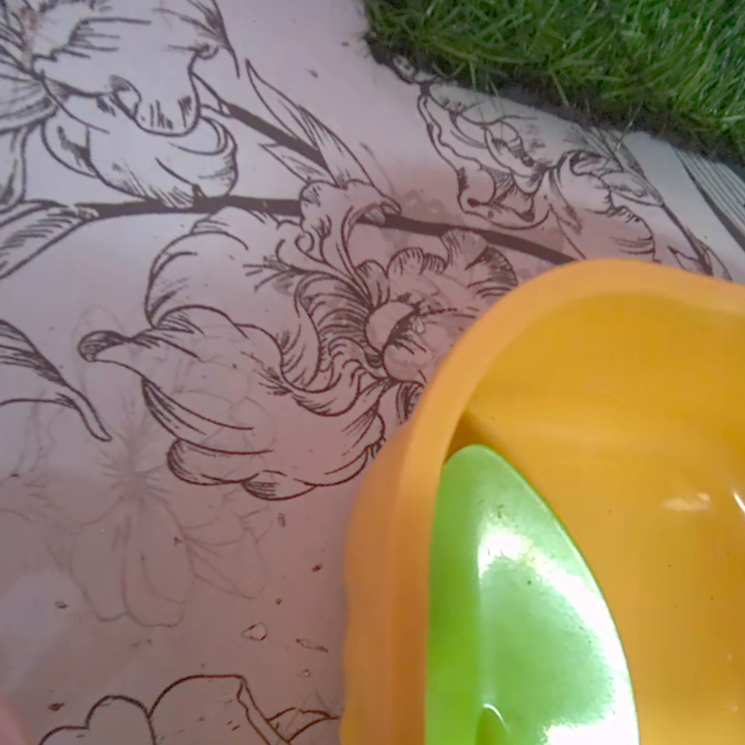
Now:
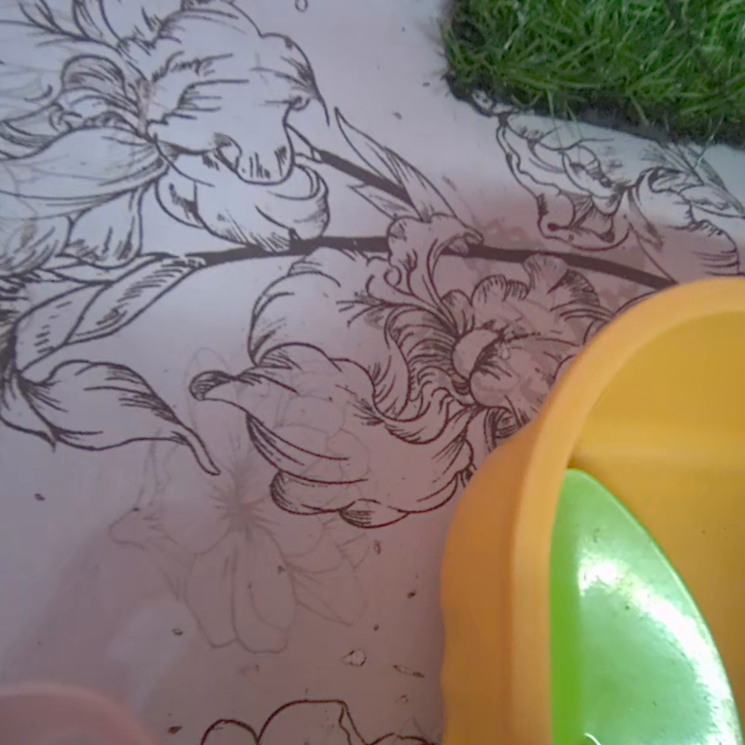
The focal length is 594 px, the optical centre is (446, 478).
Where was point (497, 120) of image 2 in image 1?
[418, 88]
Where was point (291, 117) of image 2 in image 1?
[197, 65]
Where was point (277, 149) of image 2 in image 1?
[181, 99]
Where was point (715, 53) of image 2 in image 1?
[635, 39]
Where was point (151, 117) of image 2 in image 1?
[38, 51]
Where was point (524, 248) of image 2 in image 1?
[443, 222]
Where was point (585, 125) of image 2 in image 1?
[508, 101]
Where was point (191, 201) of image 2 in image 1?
[82, 147]
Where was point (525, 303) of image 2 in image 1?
[442, 278]
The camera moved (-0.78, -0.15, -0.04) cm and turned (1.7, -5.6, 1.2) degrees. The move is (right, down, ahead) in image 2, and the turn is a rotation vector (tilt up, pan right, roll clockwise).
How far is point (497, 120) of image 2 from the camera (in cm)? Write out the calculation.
Match in image 1: (418, 88)
Lens distortion: small, but non-square pixels can throw off triangulation
Depth by eye ≈ 16.5 cm
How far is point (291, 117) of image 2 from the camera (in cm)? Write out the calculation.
Match in image 1: (197, 65)
Lens distortion: small, but non-square pixels can throw off triangulation
Depth by eye ≈ 14.5 cm
